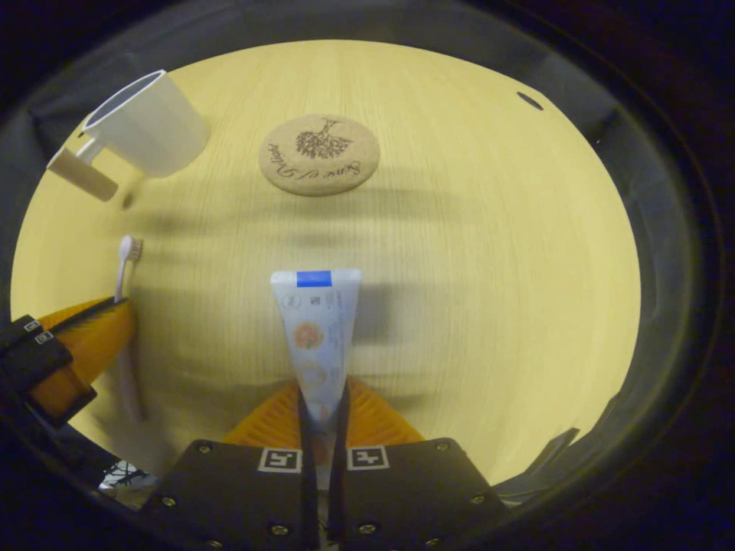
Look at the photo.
Q: Depth to point (259,246), please.
a: 13.6 cm b: 6.7 cm c: 1.6 cm d: 3.3 cm
A: a: 13.6 cm
Q: Between point (204,325) and point (342,477), which is nearer the lens?
a: point (342,477) b: point (204,325)
A: a: point (342,477)
Q: checking depth order, point (298,455) or point (266,122) nearer the camera?
a: point (298,455) b: point (266,122)
A: a: point (298,455)
Q: camera to point (445,409) distance pls
a: 7.6 cm b: 4.3 cm c: 13.5 cm d: 2.5 cm
A: c: 13.5 cm
